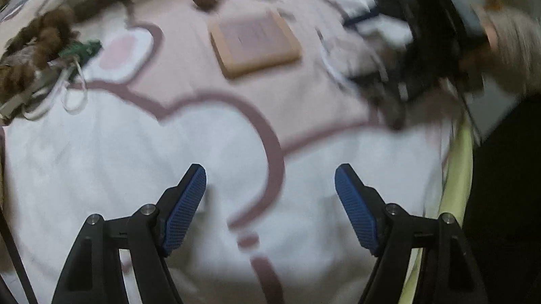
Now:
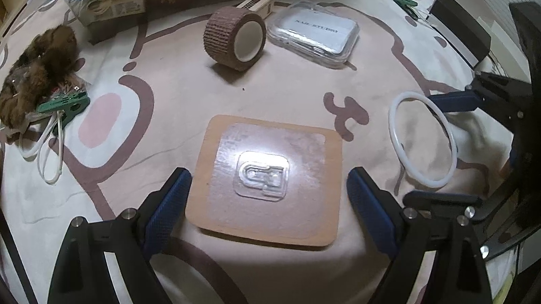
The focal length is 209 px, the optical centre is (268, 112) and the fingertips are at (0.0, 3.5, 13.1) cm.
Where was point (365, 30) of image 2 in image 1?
out of view
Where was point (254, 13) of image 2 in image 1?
out of view
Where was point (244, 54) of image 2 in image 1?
out of view
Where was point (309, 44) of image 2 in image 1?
out of view
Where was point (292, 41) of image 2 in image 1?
out of view
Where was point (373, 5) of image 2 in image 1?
out of view
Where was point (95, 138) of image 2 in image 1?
[118, 63]
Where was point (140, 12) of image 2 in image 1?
out of view
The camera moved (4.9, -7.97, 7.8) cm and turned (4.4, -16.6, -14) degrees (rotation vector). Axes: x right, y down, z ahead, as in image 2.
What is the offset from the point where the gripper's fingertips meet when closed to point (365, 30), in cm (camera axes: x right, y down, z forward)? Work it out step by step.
Same point in image 1: out of view, so can't triangulate
Depth ≈ 19.3 cm
Right of the camera ≈ 10.3 cm
Down from the camera ≈ -8.8 cm
Offset = (right, down, depth) − fingertips = (10.3, -8.8, 19.3) − (0.0, 3.5, 13.1) = (10.3, -12.3, 6.2) cm
If I closed now, would that point be between the fingertips? no
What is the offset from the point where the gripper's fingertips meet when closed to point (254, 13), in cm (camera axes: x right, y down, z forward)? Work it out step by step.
Same point in image 1: out of view, so can't triangulate
Depth ≈ 12.8 cm
Right of the camera ≈ -1.0 cm
Down from the camera ≈ -6.6 cm
Offset = (right, down, depth) − fingertips = (-1.0, -6.6, 12.8) − (0.0, 3.5, 13.1) = (-1.0, -10.1, -0.3) cm
If I closed now, would that point be between the fingertips? no
